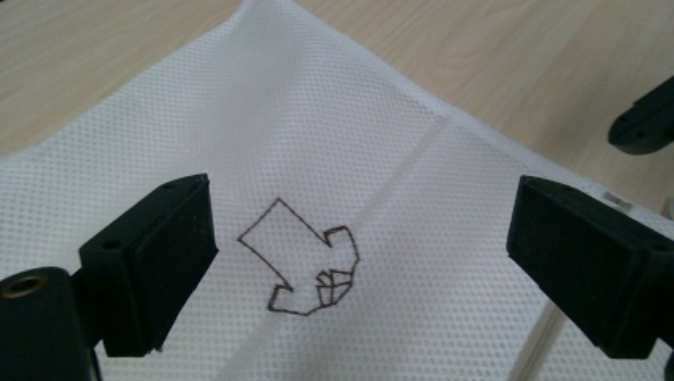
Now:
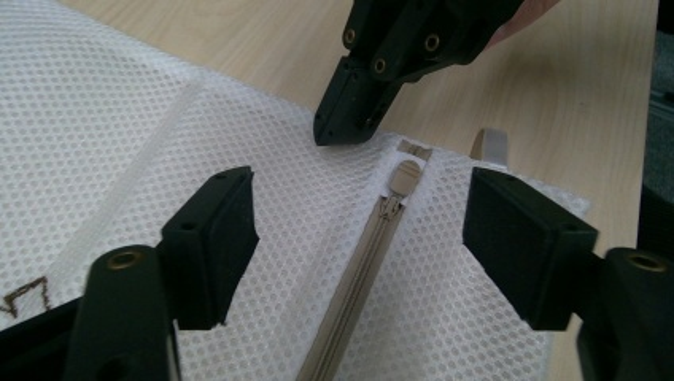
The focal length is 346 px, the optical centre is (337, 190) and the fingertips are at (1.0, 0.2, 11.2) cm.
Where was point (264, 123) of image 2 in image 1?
[493, 153]
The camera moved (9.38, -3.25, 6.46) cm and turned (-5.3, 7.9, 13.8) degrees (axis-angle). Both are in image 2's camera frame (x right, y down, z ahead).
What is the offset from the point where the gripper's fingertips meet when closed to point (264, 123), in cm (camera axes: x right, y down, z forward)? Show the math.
Same point in image 1: (493, 153)
Lens distortion: small
Without the rotation = (493, 153) rotated by (5.3, -7.9, -13.8) degrees = (425, 93)
Disparity in x = 425 − 264 = 161 px
Pixels from centre = 425 − 337 = 88 px
Depth = (focal length × move right − pixels from centre × move ahead) ÷ disparity = (346 × 9.38 − 88 × 6.46) ÷ 161 = (3245.48 − 568.48) ÷ 161 = 2677 ÷ 161 = 16.6 cm
Right of the camera = (x − centre x) × depth ÷ focal length = (264 − 337) × 16.6 ÷ 346 = -3.5 cm
Down from the camera = (y − centre y) × depth ÷ focal length = (123 − 190) × 16.6 ÷ 346 = -3.2 cm
From the fingertips = (right, down, depth) − fingertips = (-3.5, -3.2, 16.6) − (1.0, 0.2, 11.2) = (-4.5, -3.4, 5.4) cm
Would the fingertips close on that exact spot? no
